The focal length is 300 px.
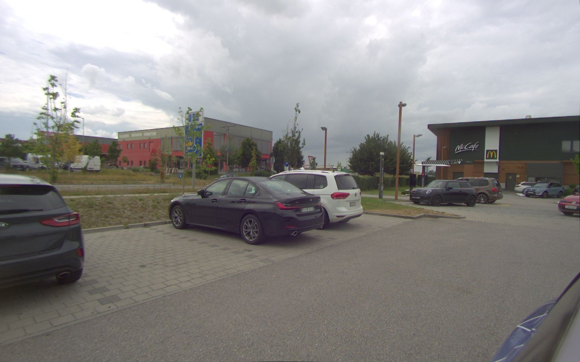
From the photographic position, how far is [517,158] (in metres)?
40.7

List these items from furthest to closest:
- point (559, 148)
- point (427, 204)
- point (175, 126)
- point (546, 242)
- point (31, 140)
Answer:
point (559, 148), point (427, 204), point (175, 126), point (31, 140), point (546, 242)

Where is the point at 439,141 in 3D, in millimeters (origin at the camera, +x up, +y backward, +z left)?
(5248, -45818, -23495)

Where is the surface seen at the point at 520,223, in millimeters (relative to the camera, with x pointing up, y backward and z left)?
(-1517, -10365, -8120)

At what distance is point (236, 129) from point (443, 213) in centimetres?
6103

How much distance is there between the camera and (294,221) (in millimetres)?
6195

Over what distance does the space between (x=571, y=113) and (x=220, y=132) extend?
2283 inches

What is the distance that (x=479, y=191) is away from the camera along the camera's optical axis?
19584 millimetres

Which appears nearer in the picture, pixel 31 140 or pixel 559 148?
pixel 31 140

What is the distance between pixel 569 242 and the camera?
695 cm

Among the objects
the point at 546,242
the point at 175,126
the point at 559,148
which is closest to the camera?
the point at 546,242

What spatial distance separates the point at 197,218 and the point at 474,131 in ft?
154

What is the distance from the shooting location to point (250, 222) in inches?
257

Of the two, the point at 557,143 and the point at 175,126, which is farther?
the point at 557,143

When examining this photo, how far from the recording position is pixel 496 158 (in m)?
40.7

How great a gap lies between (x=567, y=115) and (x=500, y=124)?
22.3 feet

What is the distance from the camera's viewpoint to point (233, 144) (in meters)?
56.1

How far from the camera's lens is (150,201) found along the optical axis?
16.3m

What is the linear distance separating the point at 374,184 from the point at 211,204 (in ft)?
96.5

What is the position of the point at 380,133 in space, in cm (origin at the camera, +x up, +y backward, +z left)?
(513, -3622, -1137)

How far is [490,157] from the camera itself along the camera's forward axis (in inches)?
1612

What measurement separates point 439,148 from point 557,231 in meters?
40.9

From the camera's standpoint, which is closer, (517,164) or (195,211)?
(195,211)
